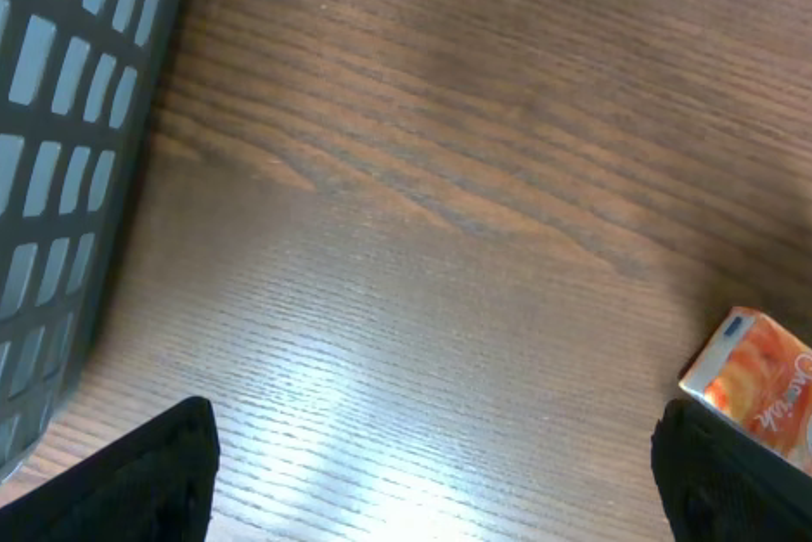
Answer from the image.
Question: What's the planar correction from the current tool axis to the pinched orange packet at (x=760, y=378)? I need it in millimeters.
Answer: Right 159mm and down 109mm.

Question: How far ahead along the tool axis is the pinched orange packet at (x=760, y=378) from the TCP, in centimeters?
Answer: 13.9cm.

